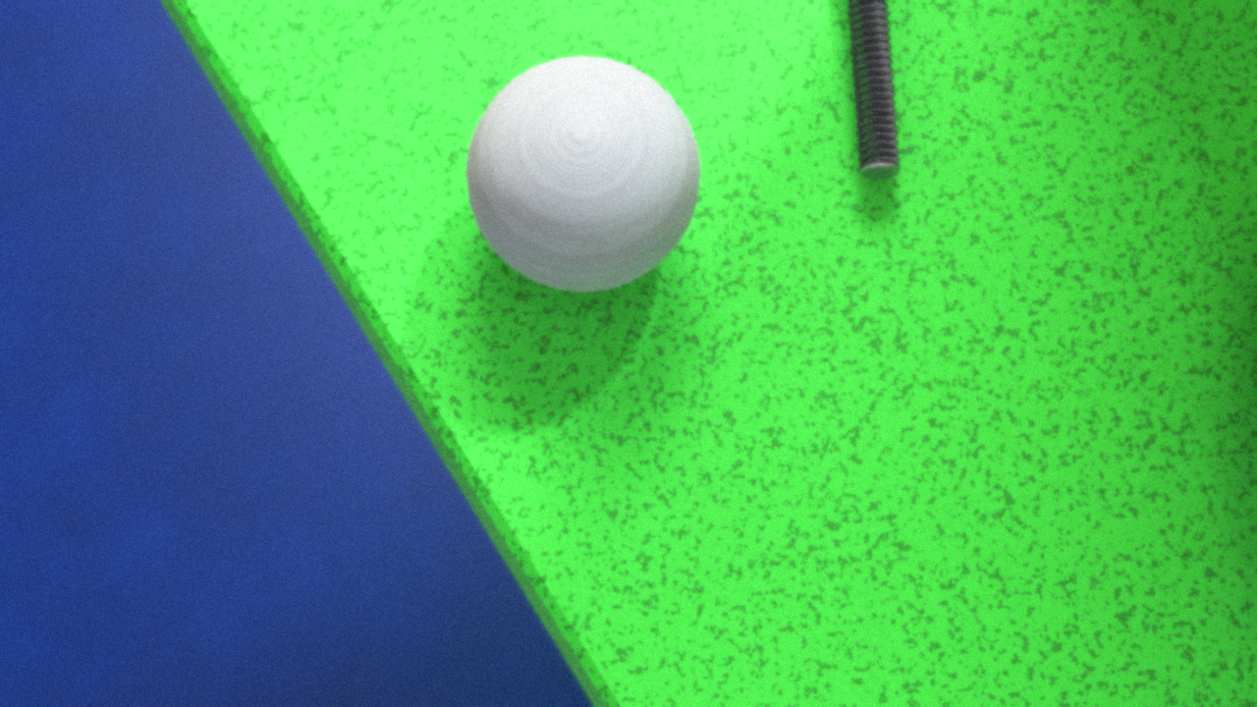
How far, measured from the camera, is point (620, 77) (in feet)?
1.738

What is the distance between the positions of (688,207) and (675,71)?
0.045 metres

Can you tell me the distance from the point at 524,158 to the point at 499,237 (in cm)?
1.7

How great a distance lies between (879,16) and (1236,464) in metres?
0.108

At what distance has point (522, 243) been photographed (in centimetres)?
52.8

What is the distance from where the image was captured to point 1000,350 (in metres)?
0.554

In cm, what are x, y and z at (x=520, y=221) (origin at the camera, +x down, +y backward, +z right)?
(-2.3, -52.5, -1.9)

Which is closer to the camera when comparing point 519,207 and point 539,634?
point 519,207

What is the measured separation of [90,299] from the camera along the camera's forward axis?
4.408 ft

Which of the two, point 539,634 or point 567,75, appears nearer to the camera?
point 567,75

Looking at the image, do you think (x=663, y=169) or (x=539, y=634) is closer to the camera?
(x=663, y=169)

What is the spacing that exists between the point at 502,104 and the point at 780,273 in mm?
65

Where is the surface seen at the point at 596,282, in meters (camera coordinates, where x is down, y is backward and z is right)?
(-0.013, -0.534, -0.006)

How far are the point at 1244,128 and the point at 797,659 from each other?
135 mm

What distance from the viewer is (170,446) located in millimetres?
1324

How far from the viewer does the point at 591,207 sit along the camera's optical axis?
0.521 metres

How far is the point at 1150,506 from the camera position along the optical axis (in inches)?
21.47

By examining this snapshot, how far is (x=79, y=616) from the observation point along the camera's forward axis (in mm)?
1302

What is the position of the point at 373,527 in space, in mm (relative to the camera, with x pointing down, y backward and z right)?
(77, -1313, -113)

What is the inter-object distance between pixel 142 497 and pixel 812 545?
0.814 meters

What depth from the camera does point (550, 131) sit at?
522 millimetres
